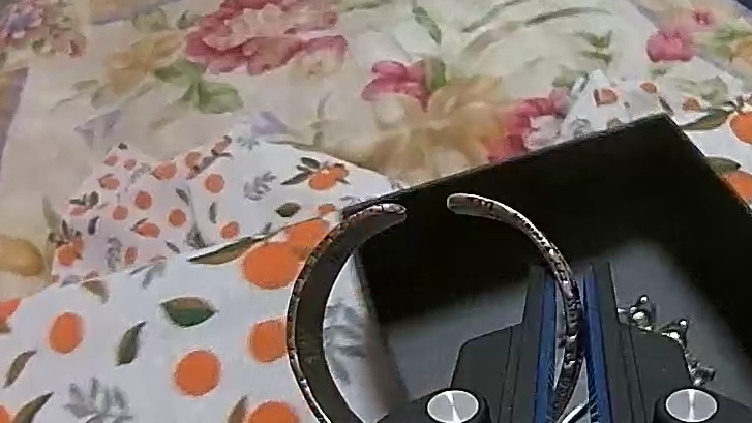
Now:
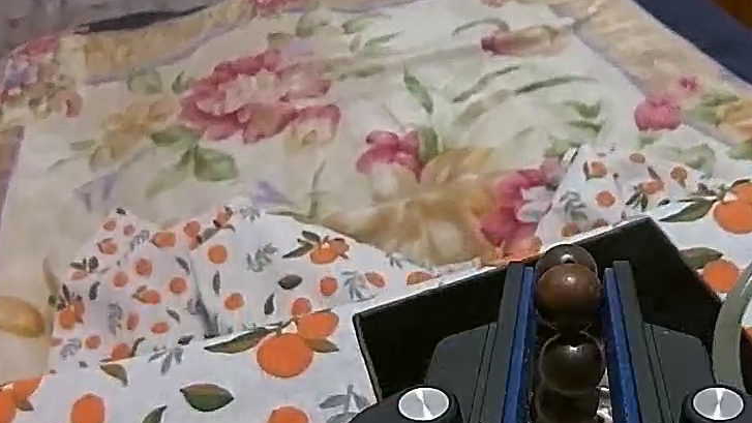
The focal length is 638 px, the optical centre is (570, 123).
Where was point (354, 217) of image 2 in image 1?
[358, 145]
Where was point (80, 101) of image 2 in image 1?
[84, 41]
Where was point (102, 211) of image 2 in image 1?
[104, 147]
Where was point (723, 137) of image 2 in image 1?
[736, 70]
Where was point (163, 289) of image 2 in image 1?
[163, 221]
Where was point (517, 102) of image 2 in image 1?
[527, 33]
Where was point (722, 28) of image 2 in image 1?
out of view
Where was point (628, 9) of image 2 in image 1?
out of view
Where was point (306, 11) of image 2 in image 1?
out of view
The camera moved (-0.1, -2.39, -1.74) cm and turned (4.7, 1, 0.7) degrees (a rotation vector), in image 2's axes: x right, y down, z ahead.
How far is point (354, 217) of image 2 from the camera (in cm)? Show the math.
Match in image 1: (358, 145)
Lens distortion: too large to triangulate
Depth ~ 70.7 cm
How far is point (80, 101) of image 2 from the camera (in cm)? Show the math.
Match in image 1: (84, 41)
Lens distortion: too large to triangulate
Depth ~ 88.8 cm
